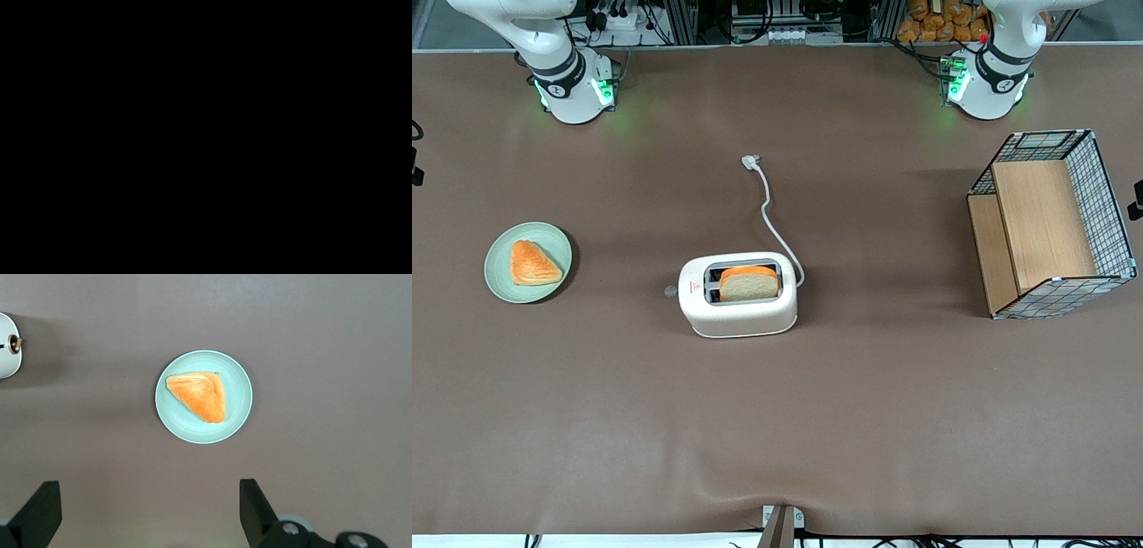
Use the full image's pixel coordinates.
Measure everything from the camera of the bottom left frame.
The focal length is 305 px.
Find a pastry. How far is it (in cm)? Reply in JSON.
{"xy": [200, 396], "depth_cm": 60.9}
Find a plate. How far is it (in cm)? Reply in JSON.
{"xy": [188, 423], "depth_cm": 64.9}
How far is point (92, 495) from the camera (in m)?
0.691
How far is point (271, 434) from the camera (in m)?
0.662
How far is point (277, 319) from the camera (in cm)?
61.9
